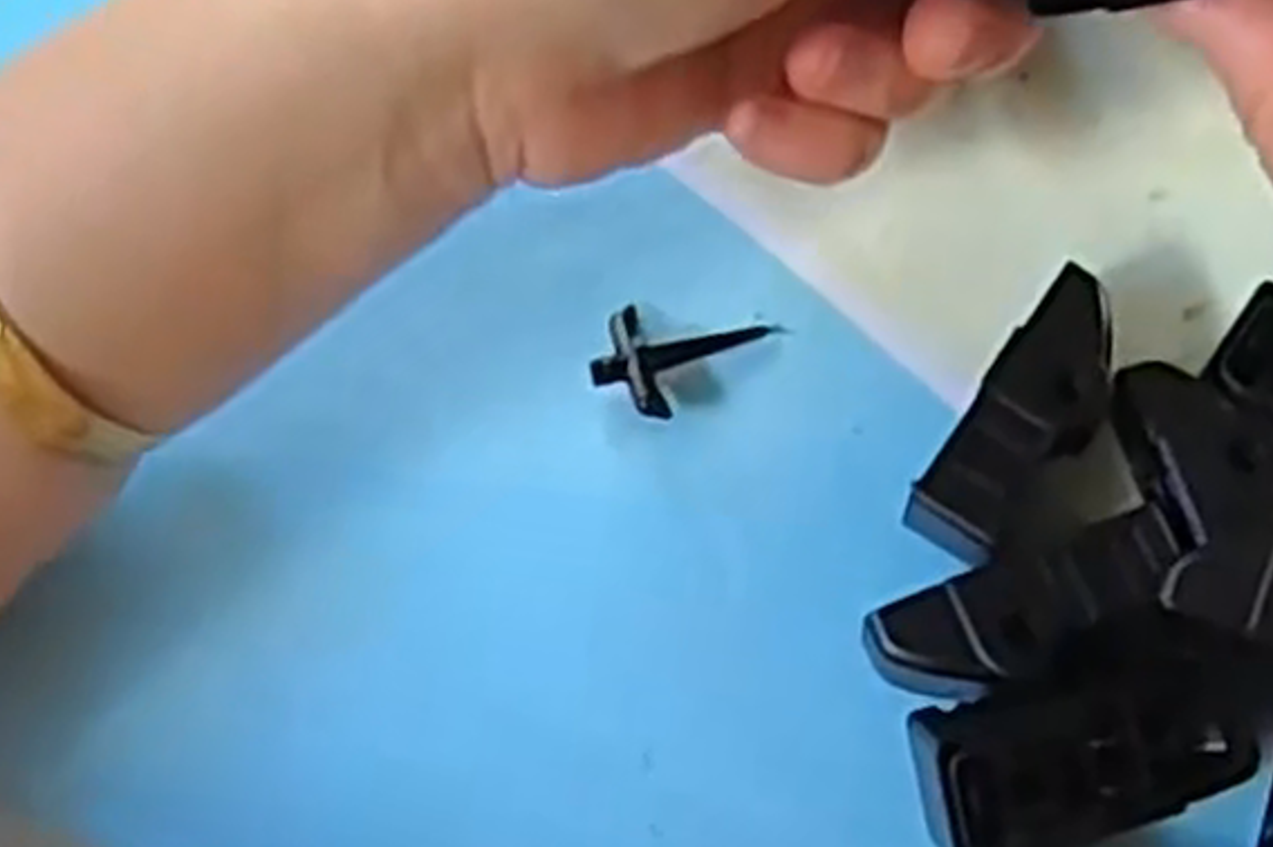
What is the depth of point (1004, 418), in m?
0.271
